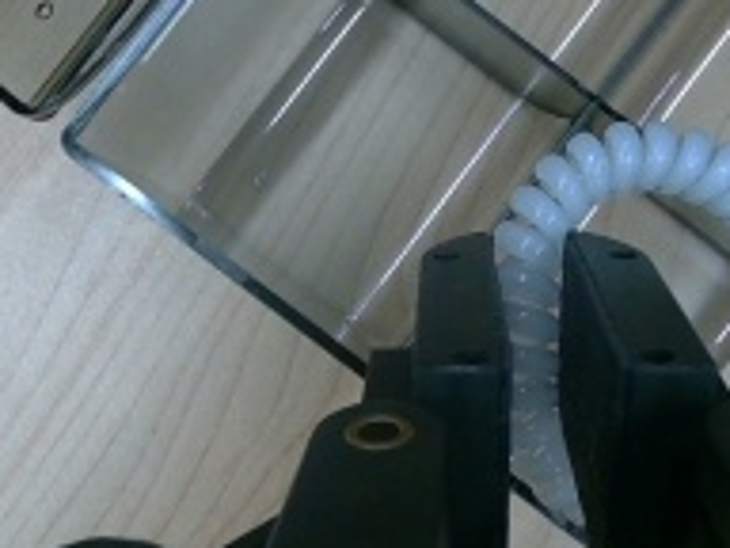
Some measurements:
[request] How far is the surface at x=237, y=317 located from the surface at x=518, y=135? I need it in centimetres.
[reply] 6.9 centimetres
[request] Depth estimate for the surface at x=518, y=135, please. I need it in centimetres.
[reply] 17.0 centimetres
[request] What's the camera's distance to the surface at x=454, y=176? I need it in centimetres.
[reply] 17.1 centimetres
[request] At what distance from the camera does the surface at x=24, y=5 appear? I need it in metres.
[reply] 0.180 metres
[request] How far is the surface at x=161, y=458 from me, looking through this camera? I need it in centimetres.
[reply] 17.4 centimetres
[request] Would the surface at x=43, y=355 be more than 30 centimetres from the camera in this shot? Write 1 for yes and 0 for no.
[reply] 0
